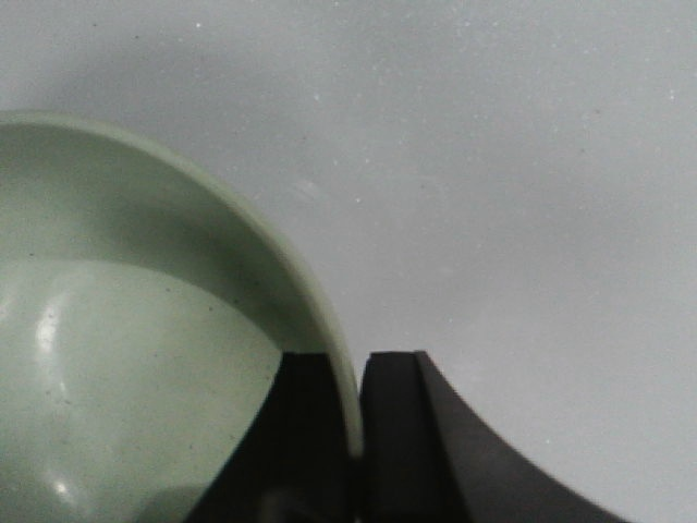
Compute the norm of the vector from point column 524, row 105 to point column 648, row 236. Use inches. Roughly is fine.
Approximately 2 in

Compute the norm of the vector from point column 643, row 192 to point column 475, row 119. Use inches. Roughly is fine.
Approximately 2 in

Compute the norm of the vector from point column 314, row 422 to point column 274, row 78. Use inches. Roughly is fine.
Approximately 4 in

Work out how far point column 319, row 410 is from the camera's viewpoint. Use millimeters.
Approximately 91 mm

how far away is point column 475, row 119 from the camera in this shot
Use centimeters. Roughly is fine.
Approximately 16 cm

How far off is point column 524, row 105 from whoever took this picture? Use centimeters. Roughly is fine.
Approximately 16 cm

